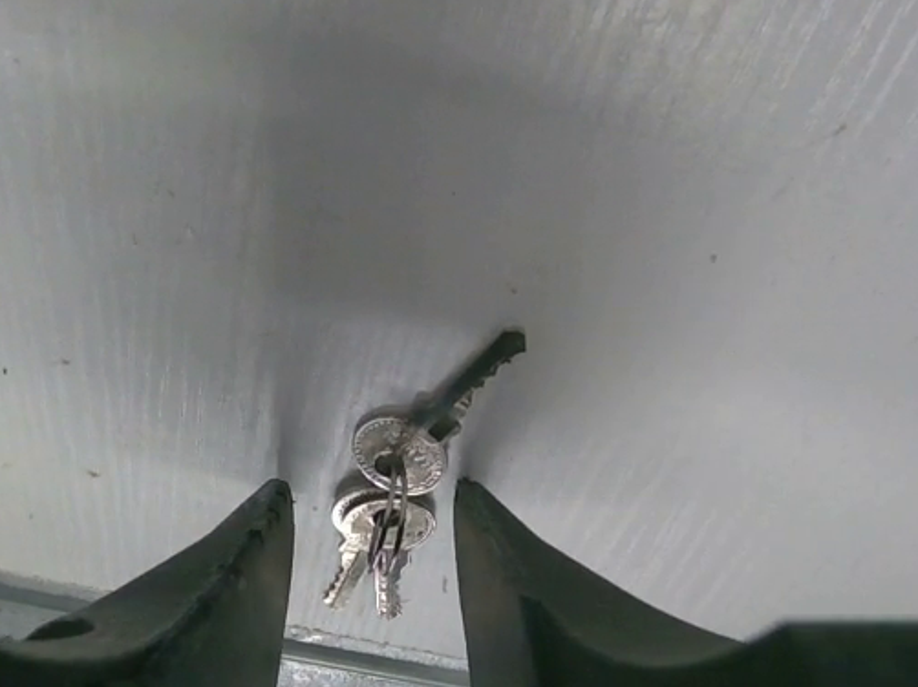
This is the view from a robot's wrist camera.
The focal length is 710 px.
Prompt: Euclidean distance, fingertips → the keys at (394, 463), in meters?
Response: 0.009 meters in a straight line.

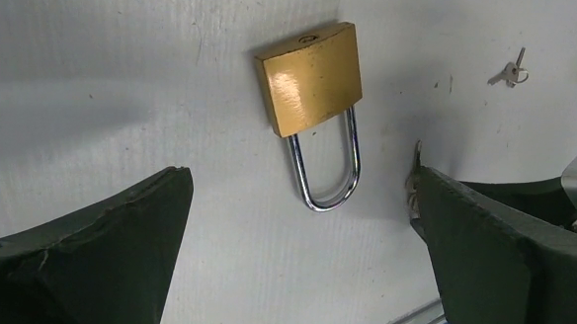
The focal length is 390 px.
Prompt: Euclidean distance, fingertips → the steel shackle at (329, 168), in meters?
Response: 0.101 meters in a straight line.

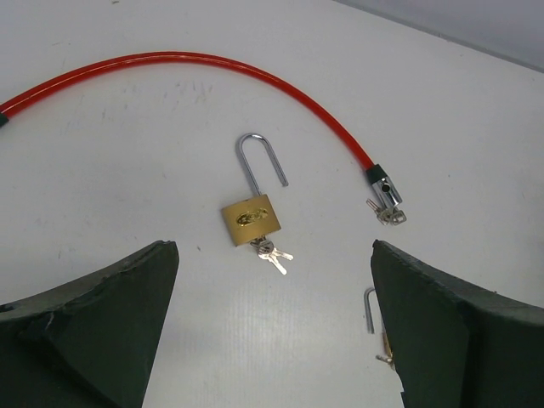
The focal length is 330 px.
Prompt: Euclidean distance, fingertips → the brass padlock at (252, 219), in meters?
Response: 0.224 meters in a straight line.

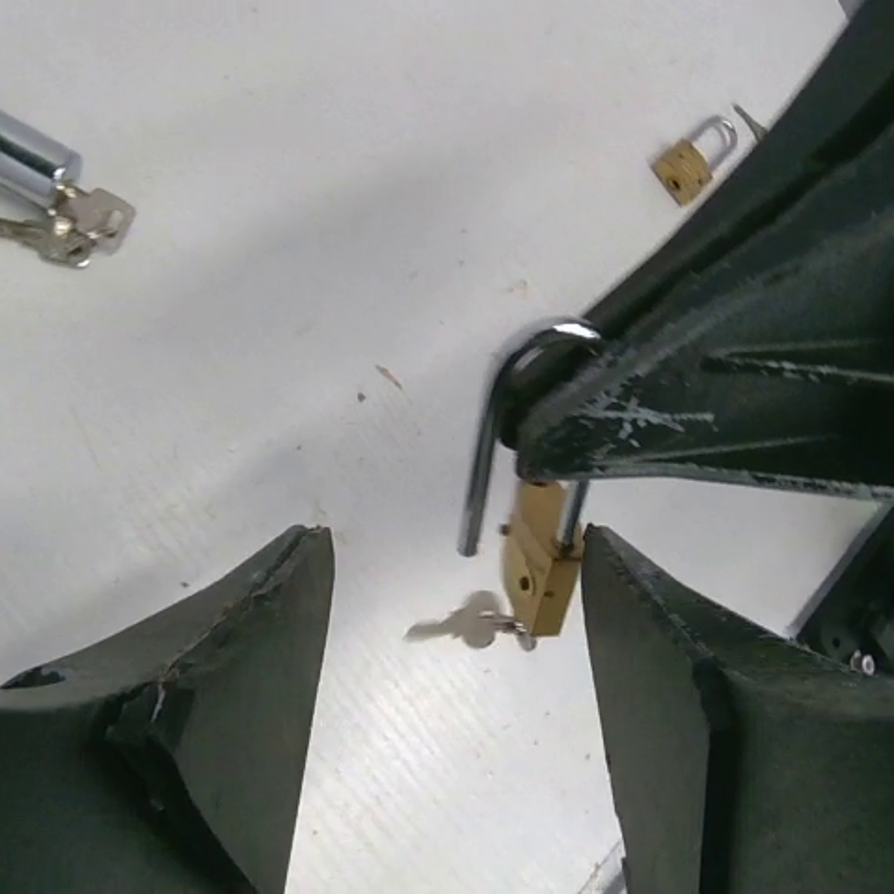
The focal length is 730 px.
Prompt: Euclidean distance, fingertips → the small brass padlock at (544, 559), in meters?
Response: 0.022 meters in a straight line.

